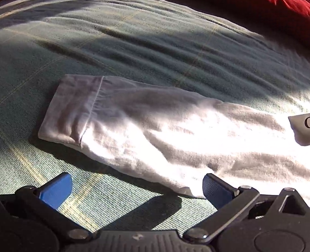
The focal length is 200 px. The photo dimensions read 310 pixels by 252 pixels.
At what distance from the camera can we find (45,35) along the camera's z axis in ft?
0.961

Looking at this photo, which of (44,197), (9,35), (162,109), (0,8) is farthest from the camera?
(0,8)

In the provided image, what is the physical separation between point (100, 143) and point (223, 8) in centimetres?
49.8

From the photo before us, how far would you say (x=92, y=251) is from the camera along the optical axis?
51 mm

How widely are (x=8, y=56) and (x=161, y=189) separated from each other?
309 mm

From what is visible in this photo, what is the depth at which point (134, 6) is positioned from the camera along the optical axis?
1.310ft

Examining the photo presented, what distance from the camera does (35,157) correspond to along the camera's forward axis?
0.161 metres

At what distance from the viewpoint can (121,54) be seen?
0.269 metres

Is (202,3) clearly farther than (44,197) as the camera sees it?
Yes

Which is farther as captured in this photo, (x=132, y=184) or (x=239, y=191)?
(x=132, y=184)

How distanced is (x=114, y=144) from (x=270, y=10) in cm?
52.1

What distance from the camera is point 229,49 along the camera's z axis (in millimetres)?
318

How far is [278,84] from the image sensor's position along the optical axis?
0.909 ft

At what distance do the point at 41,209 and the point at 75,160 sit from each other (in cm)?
9.8

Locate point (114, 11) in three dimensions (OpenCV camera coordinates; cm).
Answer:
(-8.2, -24.3, 37.4)

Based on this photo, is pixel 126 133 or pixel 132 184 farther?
pixel 126 133

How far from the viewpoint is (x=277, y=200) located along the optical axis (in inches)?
3.06

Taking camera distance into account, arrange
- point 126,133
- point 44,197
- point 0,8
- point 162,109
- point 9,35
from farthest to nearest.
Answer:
1. point 0,8
2. point 9,35
3. point 162,109
4. point 126,133
5. point 44,197

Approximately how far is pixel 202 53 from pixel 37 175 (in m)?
0.278

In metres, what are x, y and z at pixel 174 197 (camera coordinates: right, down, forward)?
(0.016, 0.057, 0.156)

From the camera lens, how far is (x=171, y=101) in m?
0.216

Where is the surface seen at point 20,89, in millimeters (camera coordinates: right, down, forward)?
(-166, -46, 208)

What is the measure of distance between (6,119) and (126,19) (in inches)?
11.04
